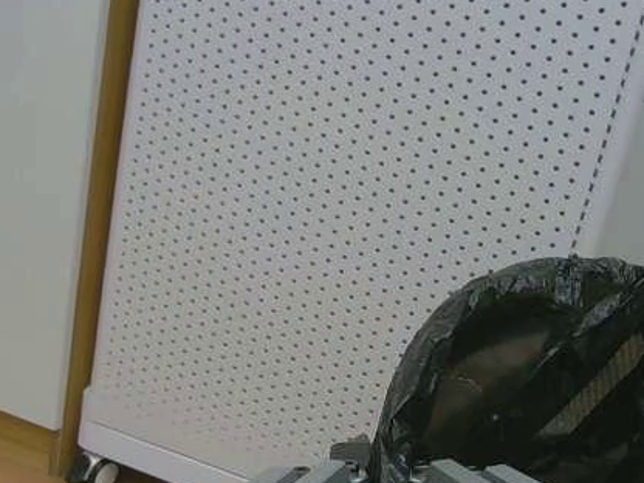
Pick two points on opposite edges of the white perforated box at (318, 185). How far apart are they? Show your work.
Actual span ≈ 53.4 cm
Edges: (121, 159), (598, 223)
Span in the image = √((598 - 121)² + (223 - 159)²) = 481 px
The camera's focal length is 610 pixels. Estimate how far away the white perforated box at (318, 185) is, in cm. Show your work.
Depth = focal length × actual span / span in the image = 610 × 53.4 / 481 = 67.7 cm
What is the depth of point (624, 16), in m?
0.549
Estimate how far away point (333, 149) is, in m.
0.644
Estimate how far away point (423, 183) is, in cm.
62.4
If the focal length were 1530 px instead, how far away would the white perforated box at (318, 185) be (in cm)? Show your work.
Depth = focal length × actual span / span in the image = 1530 × 53.4 / 481 = 169.9 cm
